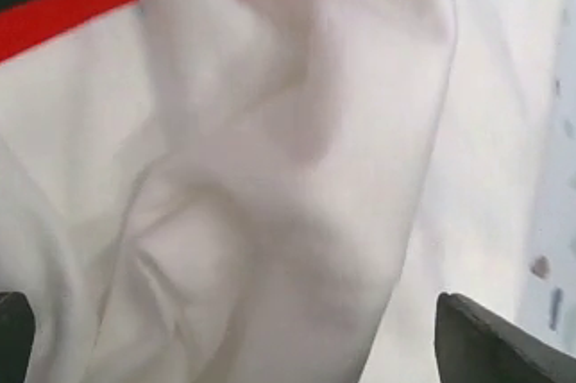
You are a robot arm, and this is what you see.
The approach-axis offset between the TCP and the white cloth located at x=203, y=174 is 33 millimeters.
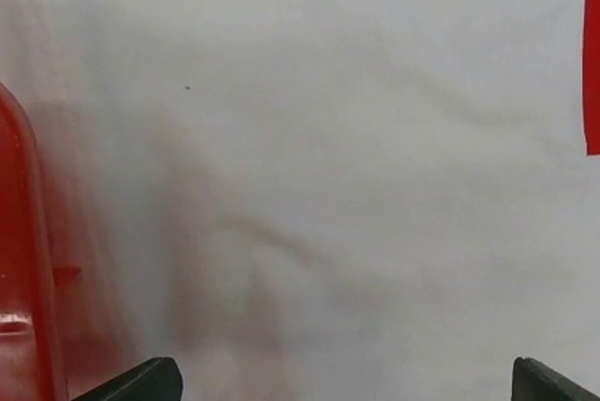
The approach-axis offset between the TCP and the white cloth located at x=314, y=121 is 100 millimeters.
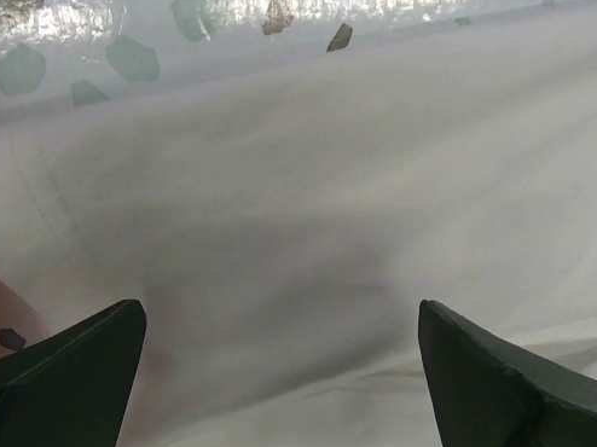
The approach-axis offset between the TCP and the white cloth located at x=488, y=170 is 44 millimeters.
